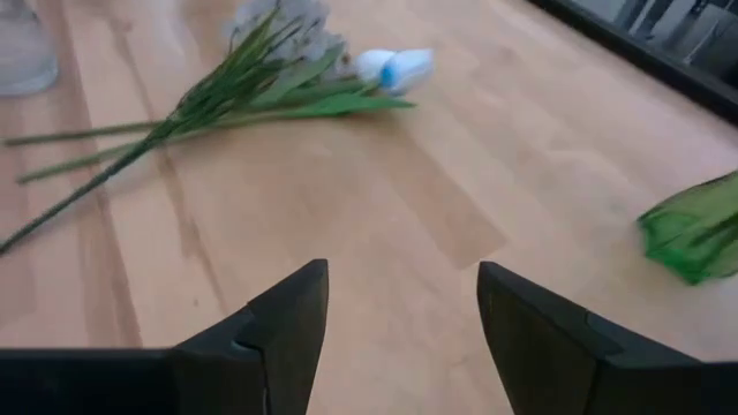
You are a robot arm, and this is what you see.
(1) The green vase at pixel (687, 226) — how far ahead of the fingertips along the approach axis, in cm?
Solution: About 13.1 centimeters along the axis.
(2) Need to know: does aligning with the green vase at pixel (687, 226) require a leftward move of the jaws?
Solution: Nope.
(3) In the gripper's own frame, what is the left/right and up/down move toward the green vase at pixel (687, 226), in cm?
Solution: The gripper should go 20.0 centimeters to the right and 4.1 centimeters down.
